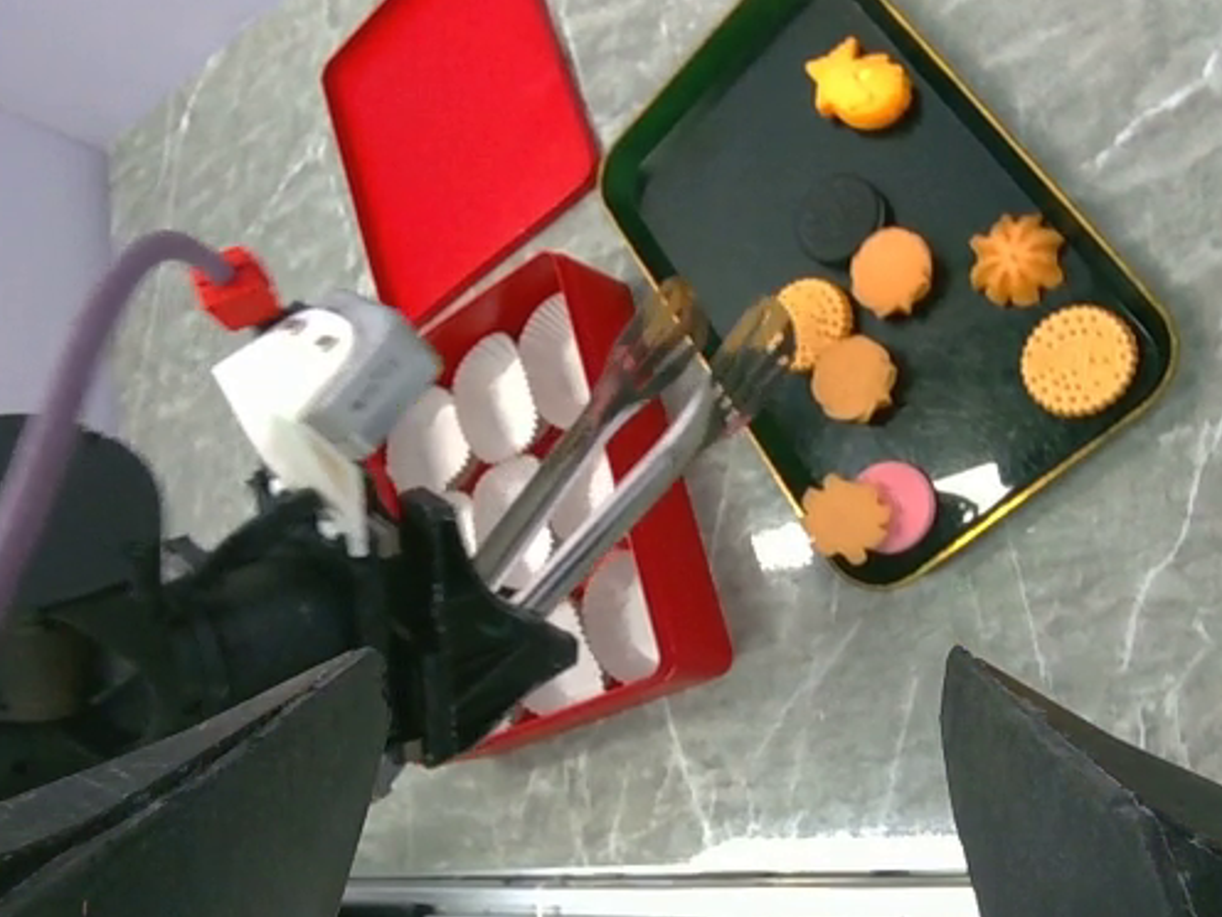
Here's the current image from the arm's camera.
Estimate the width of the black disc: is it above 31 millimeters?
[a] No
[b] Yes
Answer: b
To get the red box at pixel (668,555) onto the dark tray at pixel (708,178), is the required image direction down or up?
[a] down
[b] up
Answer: b
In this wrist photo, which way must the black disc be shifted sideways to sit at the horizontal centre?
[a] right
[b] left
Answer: b
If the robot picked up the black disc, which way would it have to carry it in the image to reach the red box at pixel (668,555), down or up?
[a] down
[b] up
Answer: a
